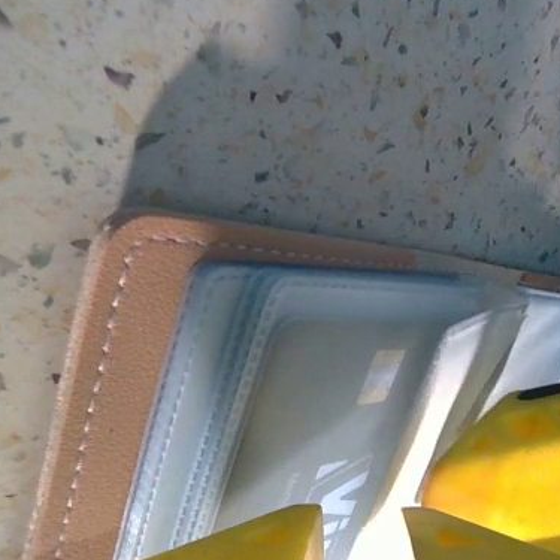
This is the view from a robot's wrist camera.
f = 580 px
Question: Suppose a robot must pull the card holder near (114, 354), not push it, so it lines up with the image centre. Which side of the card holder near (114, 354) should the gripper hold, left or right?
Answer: right

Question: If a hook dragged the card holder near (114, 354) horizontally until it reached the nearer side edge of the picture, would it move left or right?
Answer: left

